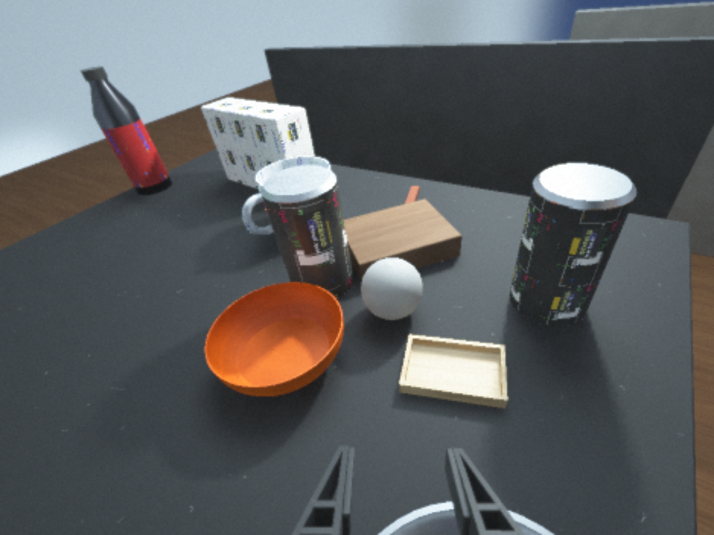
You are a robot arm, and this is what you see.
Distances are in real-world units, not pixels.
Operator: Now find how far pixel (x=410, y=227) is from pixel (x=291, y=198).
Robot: 16.0 cm
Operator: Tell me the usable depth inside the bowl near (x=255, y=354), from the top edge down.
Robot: 3.2 cm
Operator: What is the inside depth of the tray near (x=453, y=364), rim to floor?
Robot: 0.8 cm
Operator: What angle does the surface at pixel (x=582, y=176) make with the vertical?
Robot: 90°
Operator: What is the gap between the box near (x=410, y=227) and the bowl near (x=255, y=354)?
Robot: 5.3 cm
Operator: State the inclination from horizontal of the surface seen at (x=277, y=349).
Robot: 0°
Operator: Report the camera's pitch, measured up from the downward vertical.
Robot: 52°
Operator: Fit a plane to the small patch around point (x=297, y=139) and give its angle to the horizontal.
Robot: 90°
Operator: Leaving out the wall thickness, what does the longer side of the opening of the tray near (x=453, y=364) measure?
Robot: 7.1 cm
